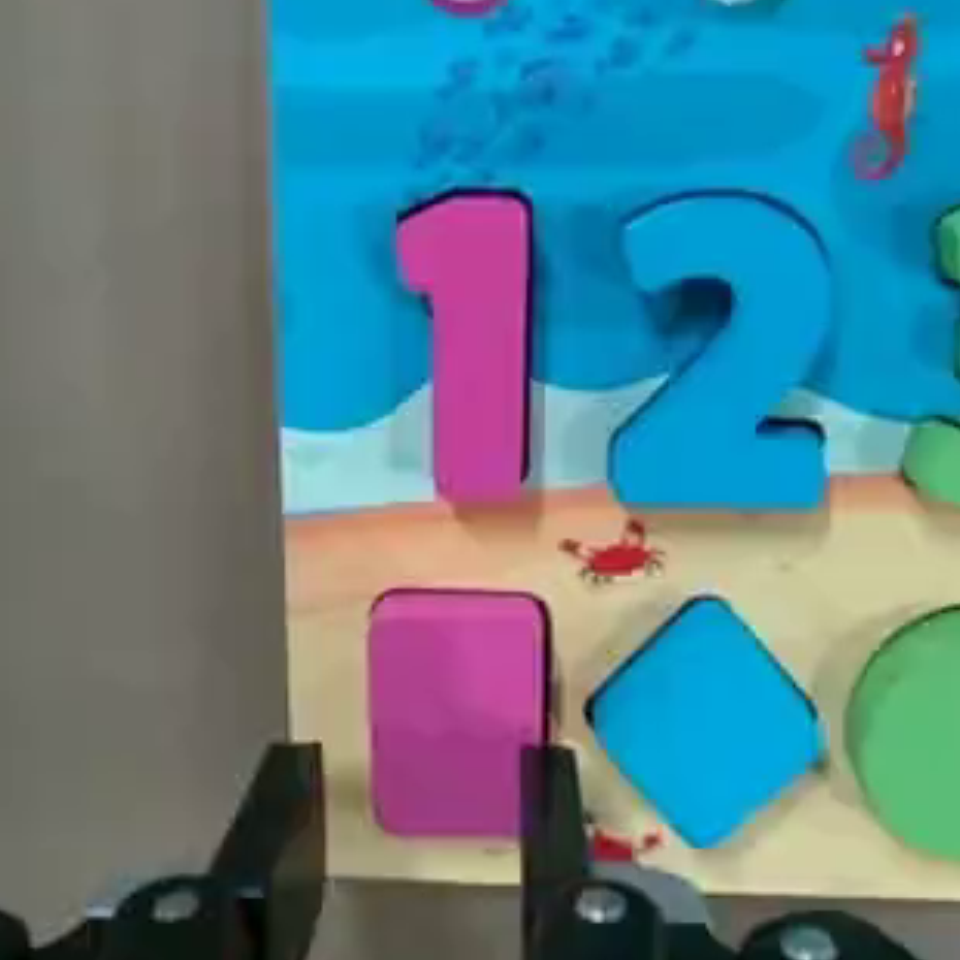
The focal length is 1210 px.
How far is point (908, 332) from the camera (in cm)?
15.0
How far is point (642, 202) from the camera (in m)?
0.15
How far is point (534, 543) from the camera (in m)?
0.16
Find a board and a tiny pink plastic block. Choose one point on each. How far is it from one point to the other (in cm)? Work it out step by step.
Board: pixel (871, 116), depth ≈ 14.5 cm
Tiny pink plastic block: pixel (453, 658), depth ≈ 15.9 cm
Difference in the image plane ≈ 8.5 cm
Depth difference = 15.9 - 14.5 = 1.4 cm
Straight-line distance = √(difference in the image plane² + depth difference²) = √(8.5² + 1.4²) = 8.6 cm
